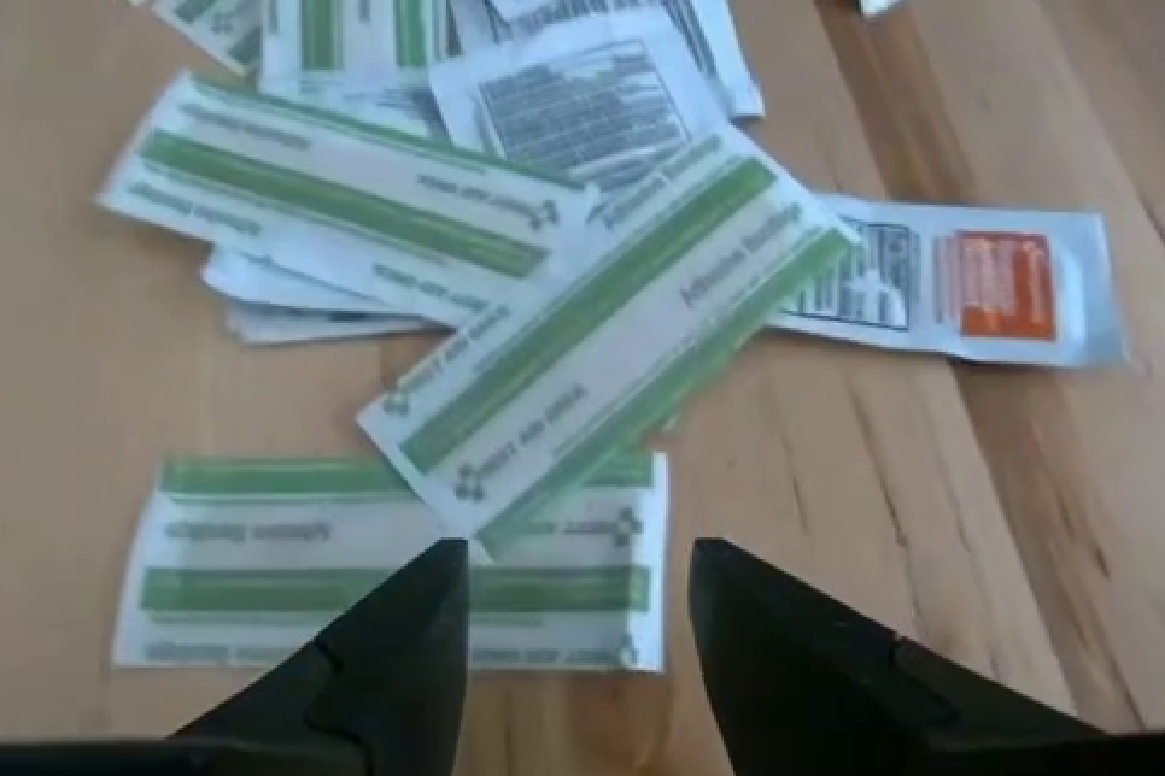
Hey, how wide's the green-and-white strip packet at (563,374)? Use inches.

1.2in

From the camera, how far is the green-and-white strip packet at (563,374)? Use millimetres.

135mm

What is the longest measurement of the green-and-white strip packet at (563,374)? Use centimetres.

9.1cm

